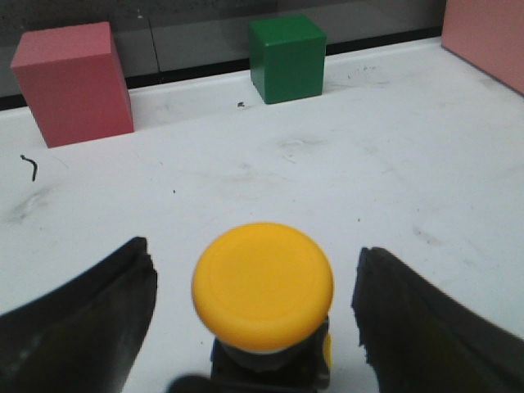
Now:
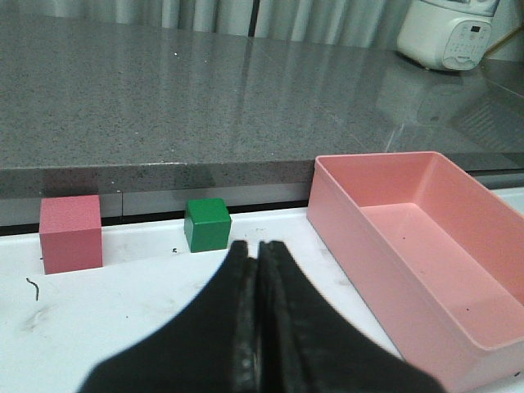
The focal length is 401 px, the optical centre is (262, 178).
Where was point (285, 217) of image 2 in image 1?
[406, 50]
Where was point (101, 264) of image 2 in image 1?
[131, 129]
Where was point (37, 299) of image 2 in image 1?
[33, 179]
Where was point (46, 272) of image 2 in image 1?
[48, 144]
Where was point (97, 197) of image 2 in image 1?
[106, 24]
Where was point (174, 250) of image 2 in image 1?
[241, 104]
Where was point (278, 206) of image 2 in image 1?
[392, 41]
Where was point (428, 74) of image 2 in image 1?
out of view
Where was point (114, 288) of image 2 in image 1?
[152, 157]
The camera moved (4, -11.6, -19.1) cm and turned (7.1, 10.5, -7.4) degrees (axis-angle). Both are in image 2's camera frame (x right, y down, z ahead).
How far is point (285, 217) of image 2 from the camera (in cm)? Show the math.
In image 1: (406, 50)
Lens distortion: small
Corrected for the turn = (406, 50) rotated by (-7.1, -10.5, 7.4) degrees = (335, 121)
Disparity in y = 121 - 217 = -96 px
Pixels from centre = 121 - 178 = -57 px
Depth = (focal length * move down - pixels from centre * move ahead) / disparity = (401 * (-11.6) - (-57) * (-19.1)) / (-96) = (-4651.6 - 1088.7) / (-96) = -5740.3 / (-96) = 59.8 cm
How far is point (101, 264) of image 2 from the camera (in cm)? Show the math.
In image 1: (131, 129)
Lens distortion: small
Corrected for the turn = (131, 129) rotated by (-7.1, -10.5, 7.4) degrees = (50, 154)
Disparity in y = 154 - 264 = -110 px
Pixels from centre = 154 - 178 = -24 px
Depth = (focal length * move down - pixels from centre * move ahead) / disparity = (401 * (-11.6) - (-24) * (-19.1)) / (-110) = (-4651.6 - 458.4) / (-110) = -5110 / (-110) = 46.5 cm
